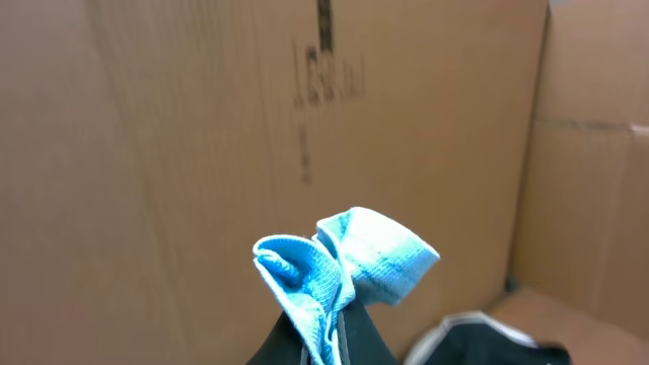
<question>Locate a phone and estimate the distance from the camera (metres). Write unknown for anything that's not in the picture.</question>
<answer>unknown</answer>
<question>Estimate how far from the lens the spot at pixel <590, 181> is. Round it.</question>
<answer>0.71 m</answer>
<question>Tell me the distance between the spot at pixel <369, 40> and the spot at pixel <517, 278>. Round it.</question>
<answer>0.82 m</answer>
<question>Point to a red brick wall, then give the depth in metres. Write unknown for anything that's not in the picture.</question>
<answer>unknown</answer>
